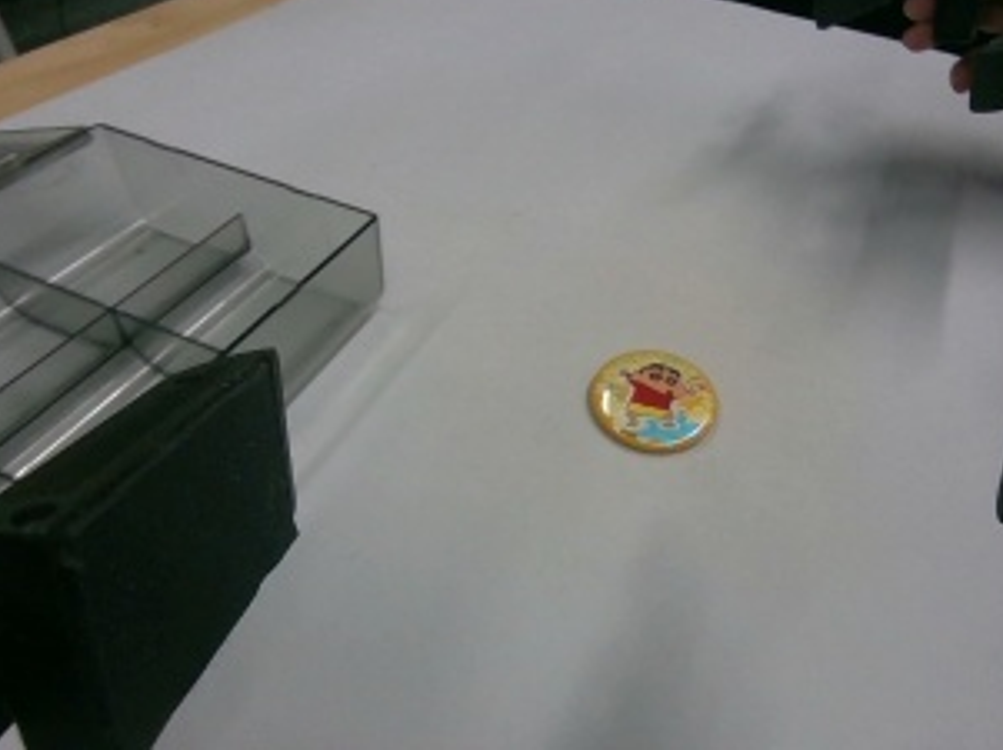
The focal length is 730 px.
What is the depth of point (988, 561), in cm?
22.1
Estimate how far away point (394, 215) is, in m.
0.319
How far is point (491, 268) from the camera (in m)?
0.299
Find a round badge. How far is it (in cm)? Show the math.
Position in the image: (651, 398)
Edges: (591, 401), (714, 401)
Span in the image = 714 - 591 = 123 px
True span ≈ 4.3 cm
Distance from the camera = focal length · true span / span in the image = 730 · 4.3 / 123 = 25.5 cm
